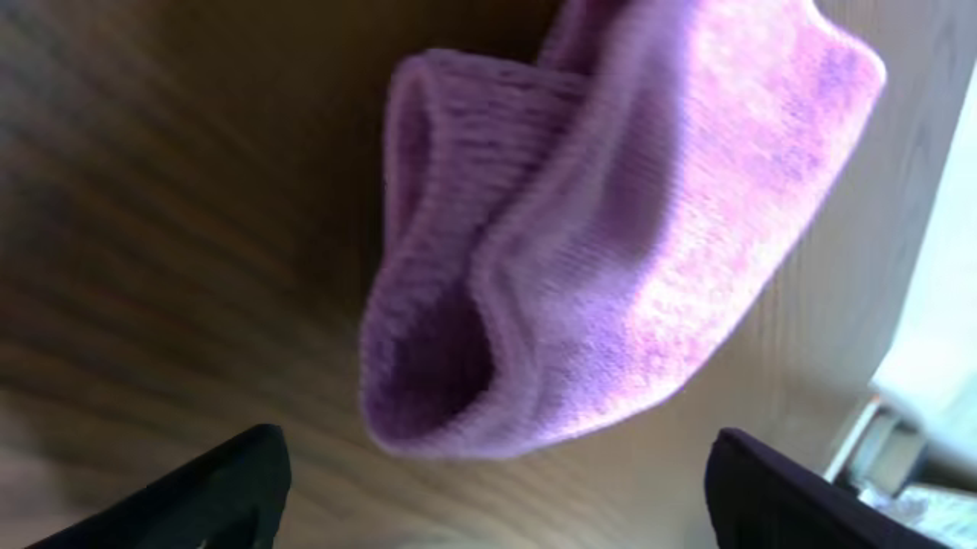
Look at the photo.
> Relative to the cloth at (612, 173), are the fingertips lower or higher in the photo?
Lower.
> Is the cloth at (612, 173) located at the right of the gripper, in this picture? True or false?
true
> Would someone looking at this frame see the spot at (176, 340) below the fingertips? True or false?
False.
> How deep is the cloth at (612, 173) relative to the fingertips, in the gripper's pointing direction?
Approx. 4 cm.
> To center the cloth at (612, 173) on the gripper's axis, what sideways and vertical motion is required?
Right by 3 cm; up by 4 cm.
